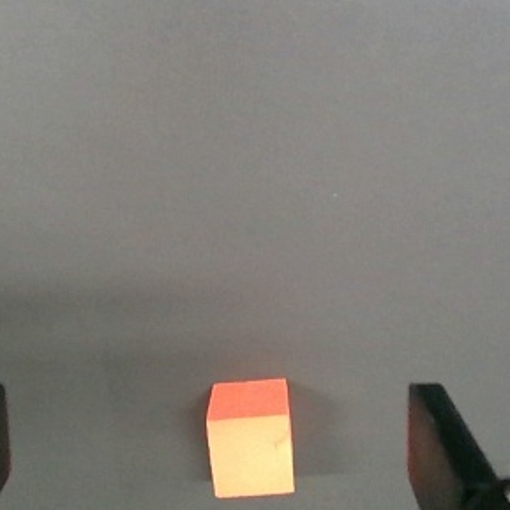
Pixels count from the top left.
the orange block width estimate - 2 inches
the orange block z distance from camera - 20 inches
